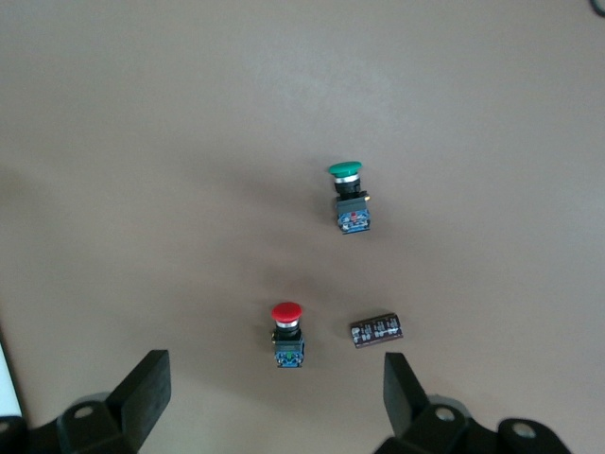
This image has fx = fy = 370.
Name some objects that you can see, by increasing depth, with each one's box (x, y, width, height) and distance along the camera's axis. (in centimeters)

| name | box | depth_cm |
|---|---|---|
| green push button | [328, 162, 34, 16] | 40.3 |
| red push button | [271, 302, 31, 21] | 45.4 |
| black rectangular module | [351, 313, 52, 35] | 45.4 |

